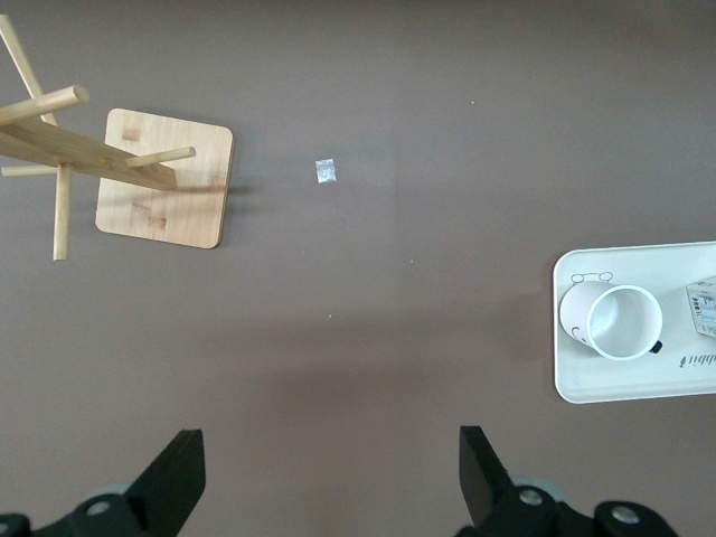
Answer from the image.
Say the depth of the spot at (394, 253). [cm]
59.1
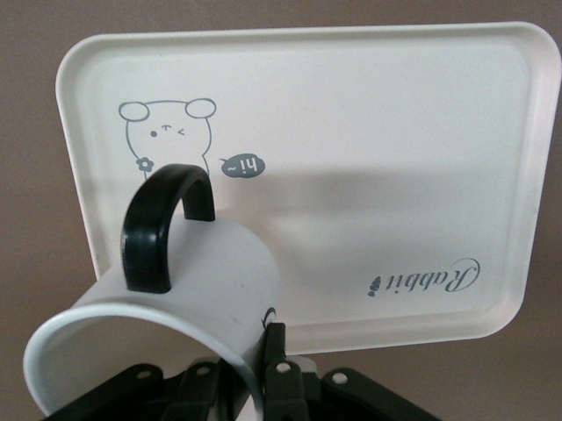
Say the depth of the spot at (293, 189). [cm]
22.8
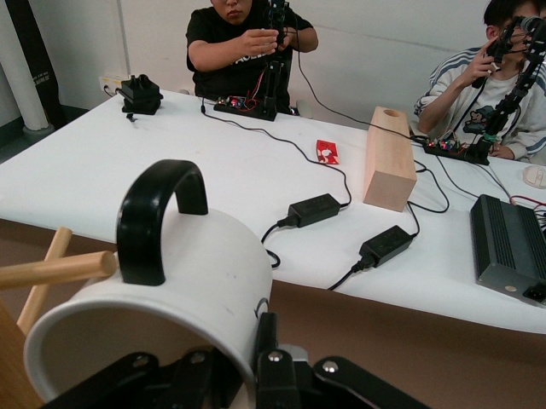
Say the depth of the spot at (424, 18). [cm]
166.0
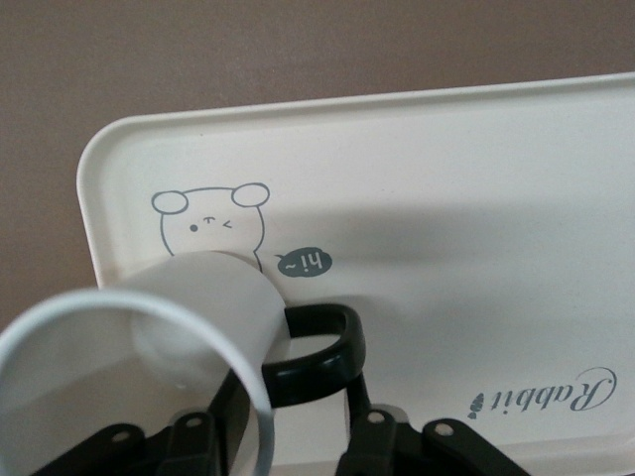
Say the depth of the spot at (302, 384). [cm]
12.7
